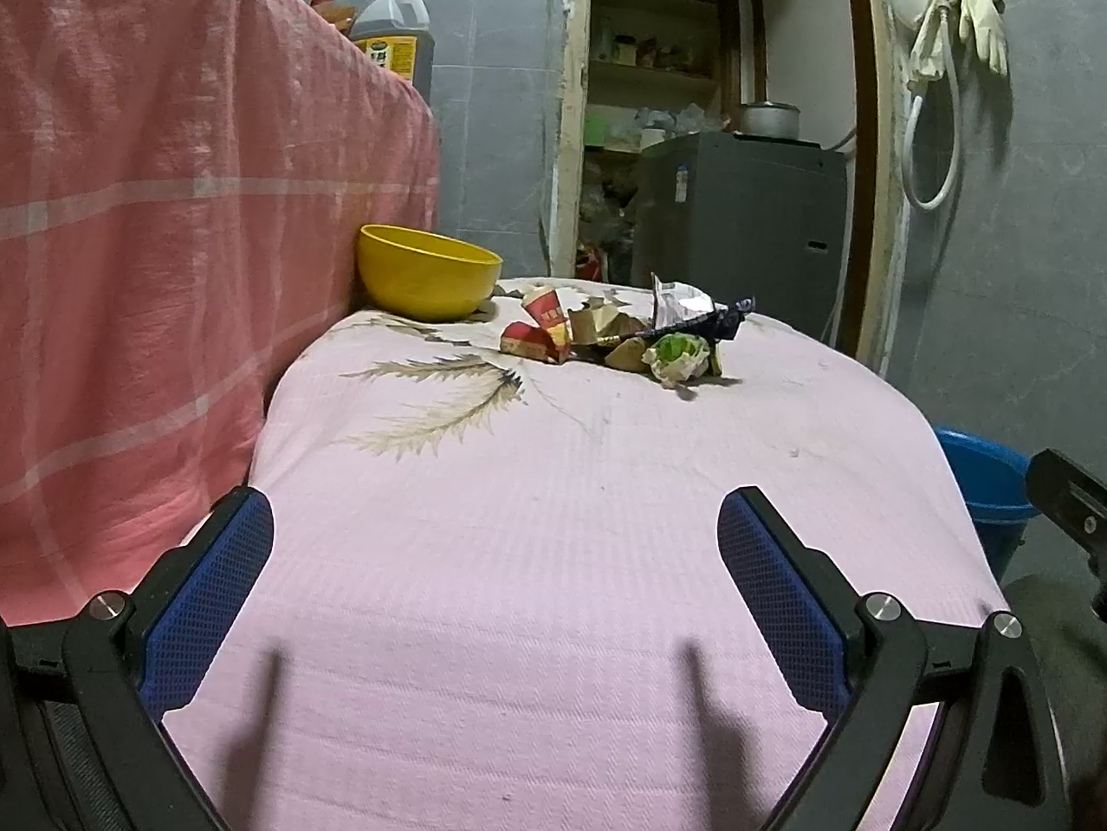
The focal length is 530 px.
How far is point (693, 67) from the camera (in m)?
1.941
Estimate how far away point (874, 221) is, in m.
0.893
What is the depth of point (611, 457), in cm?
23.3
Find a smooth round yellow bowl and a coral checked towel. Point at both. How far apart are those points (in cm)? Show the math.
Smooth round yellow bowl: at (426, 277), depth: about 43.9 cm
Coral checked towel: at (94, 168), depth: about 14.4 cm
Gap in the image plane: about 9.0 cm
Depth gap = 43.9 - 14.4 = 29.5 cm
Distance = sqrt(gap in the image plane^2 + depth gap^2) = sqrt(9.0^2 + 29.5^2) = 30.8 cm
